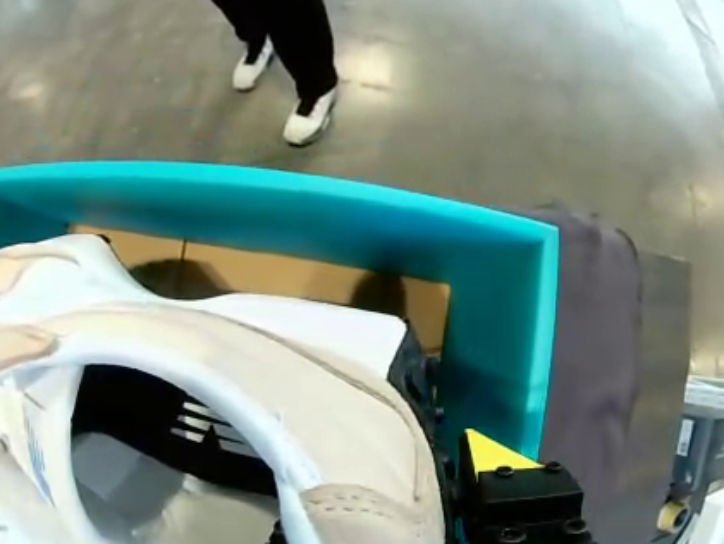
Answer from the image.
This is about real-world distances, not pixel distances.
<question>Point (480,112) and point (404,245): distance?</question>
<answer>roughly 122.3 centimetres</answer>
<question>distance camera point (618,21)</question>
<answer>Roughly 137.4 centimetres from the viewpoint.</answer>
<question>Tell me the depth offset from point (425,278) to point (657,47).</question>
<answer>Estimated 112.4 centimetres.</answer>
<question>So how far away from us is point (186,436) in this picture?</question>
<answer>Somewhere near 11.4 centimetres.</answer>
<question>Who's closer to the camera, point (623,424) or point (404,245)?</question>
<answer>It's point (404,245).</answer>
